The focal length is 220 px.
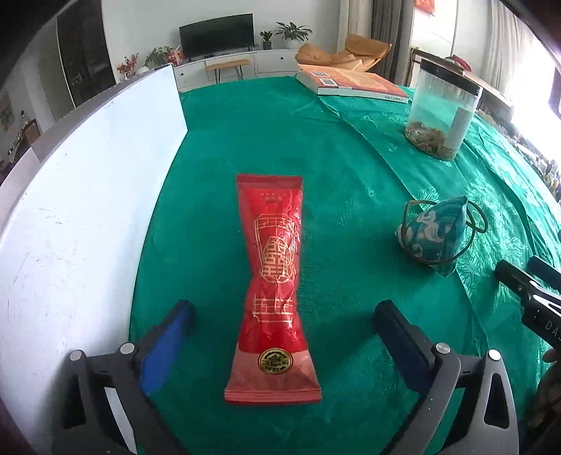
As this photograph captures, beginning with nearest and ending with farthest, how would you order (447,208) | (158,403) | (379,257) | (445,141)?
(158,403) < (447,208) < (379,257) < (445,141)

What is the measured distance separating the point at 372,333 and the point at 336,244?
0.061 m

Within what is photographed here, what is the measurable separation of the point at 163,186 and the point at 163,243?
0.069 metres

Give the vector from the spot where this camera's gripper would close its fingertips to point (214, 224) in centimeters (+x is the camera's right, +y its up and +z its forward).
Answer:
(-4.9, 4.7, 1.9)

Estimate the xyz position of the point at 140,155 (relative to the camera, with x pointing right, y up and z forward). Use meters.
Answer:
(-0.112, 0.068, 0.133)

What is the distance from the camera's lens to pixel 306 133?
222 mm

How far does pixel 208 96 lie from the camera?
0.328m

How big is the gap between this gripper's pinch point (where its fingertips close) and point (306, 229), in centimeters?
4.8

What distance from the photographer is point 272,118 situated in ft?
0.817

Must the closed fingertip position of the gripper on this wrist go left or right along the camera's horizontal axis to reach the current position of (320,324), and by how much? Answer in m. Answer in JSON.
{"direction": "right", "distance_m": 0.020}

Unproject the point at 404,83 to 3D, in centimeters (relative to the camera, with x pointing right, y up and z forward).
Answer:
(133.9, 175.9, 163.6)

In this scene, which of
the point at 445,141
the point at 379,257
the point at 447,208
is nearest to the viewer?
the point at 447,208

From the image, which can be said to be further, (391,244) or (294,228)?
(391,244)

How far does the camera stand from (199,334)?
0.105m

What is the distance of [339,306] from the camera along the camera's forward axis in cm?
11.5

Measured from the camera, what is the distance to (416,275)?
124 millimetres

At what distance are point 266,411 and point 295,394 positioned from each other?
3.2 centimetres

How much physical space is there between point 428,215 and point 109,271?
0.194 meters

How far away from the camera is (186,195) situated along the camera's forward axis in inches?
6.60

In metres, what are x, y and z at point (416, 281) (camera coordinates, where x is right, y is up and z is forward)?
(0.087, -0.027, 0.121)

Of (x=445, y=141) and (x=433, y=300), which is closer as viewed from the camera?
(x=433, y=300)

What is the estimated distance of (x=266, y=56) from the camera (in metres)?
1.833

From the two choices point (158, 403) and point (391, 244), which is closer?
point (158, 403)

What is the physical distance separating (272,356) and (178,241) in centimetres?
10.5

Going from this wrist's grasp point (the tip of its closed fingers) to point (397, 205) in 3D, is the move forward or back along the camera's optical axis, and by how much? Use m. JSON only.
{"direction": "forward", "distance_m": 0.029}

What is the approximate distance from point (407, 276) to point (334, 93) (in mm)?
337

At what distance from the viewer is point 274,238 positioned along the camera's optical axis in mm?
106
